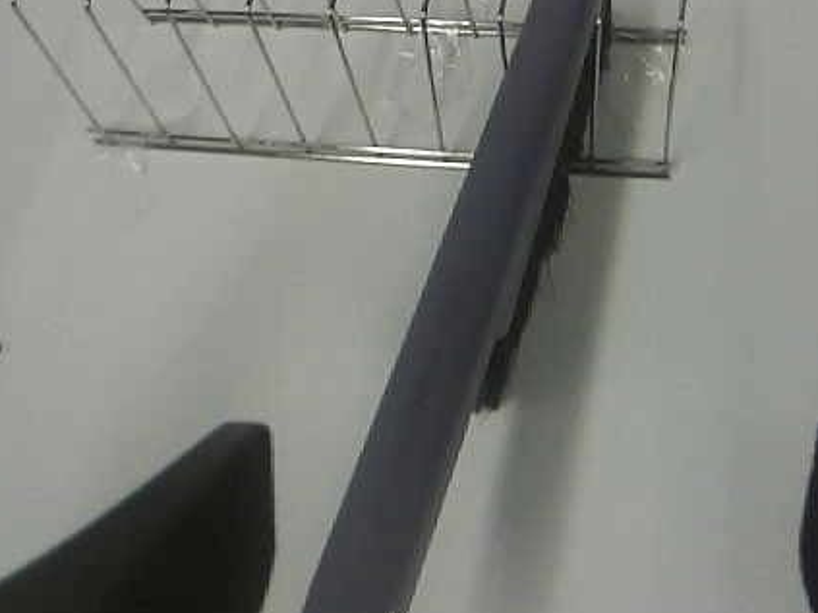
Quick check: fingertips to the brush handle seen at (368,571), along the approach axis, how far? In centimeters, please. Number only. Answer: 13.0
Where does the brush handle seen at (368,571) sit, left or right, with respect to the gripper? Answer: left
